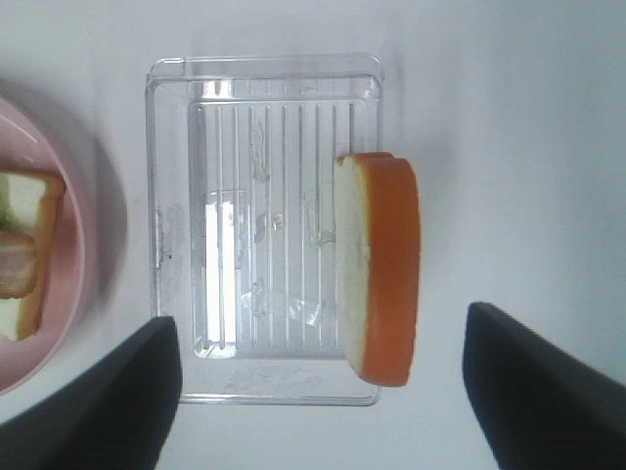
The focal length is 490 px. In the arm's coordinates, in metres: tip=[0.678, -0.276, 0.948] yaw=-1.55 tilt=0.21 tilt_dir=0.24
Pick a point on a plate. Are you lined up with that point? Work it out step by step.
Plate: pixel (26, 149)
Going straight down, the gripper lands at: (320, 213)
Gap right in the image ≈ -0.192 m
Gap up in the image ≈ 0.040 m
Image right, in the arm's axes = (cos(yaw), sin(yaw)) = (cos(-1.55), sin(-1.55)) = (0.021, -1.000)
Image up, in the arm's axes = (-sin(yaw), cos(yaw)) = (1.000, 0.021)
Move = gap right × image right + gap up × image up = -0.192 × (0.021, -1.000) + 0.040 × (1.000, 0.021) = (0.036, 0.193) m
Target = tip + move = (0.678, -0.276) + (0.036, 0.193) = (0.714, -0.083) m
Length of the move = √(0.036² + 0.193²) = 0.196 m
Lined up (within 0.02 m)? 0.196 ≥ 0.02, so no
